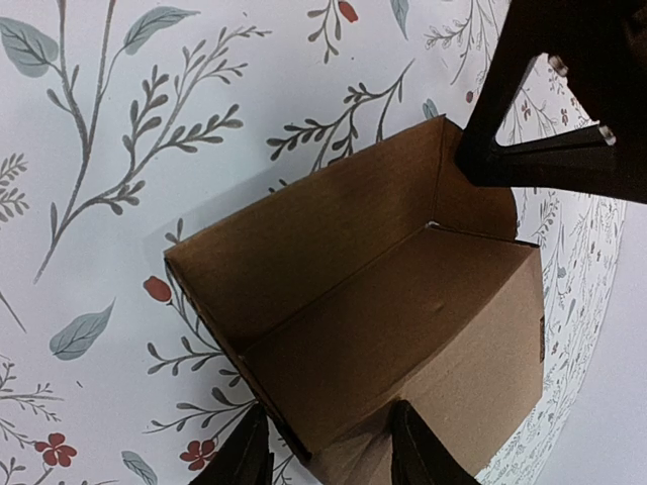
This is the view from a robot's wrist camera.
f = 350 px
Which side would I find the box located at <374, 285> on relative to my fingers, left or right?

Right.

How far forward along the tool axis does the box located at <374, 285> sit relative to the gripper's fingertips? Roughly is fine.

Approximately 2 inches.

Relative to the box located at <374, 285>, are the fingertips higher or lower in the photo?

Lower.

